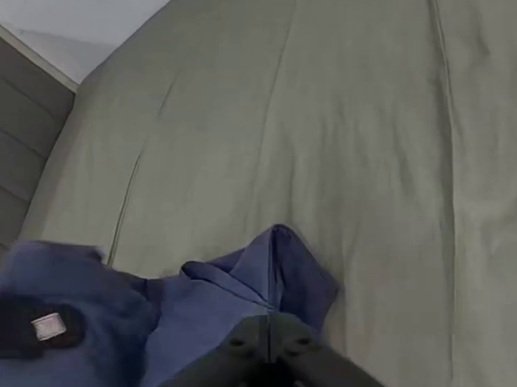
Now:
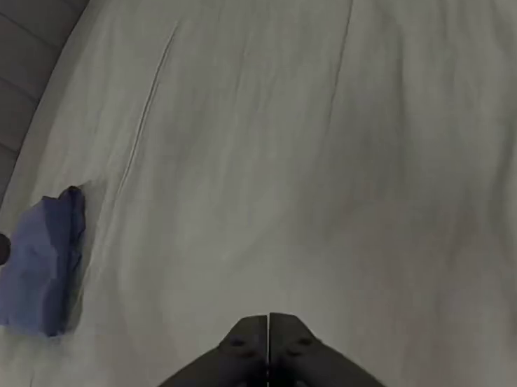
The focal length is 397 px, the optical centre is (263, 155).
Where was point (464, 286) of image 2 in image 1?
[327, 333]
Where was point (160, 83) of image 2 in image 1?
[130, 194]
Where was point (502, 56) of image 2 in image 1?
[358, 168]
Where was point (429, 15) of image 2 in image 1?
[314, 139]
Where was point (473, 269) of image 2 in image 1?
[333, 321]
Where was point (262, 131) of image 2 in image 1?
[202, 233]
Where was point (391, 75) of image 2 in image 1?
[286, 188]
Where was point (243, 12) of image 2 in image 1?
[191, 137]
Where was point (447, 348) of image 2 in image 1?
hidden
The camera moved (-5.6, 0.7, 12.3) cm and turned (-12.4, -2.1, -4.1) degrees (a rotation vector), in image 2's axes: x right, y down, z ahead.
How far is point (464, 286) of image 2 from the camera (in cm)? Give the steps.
In image 1: (327, 333)
Lens distortion: too large to triangulate
Depth ≈ 19.2 cm
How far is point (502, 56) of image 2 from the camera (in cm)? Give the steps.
In image 1: (358, 168)
Lens distortion: too large to triangulate
Depth ≈ 22.8 cm
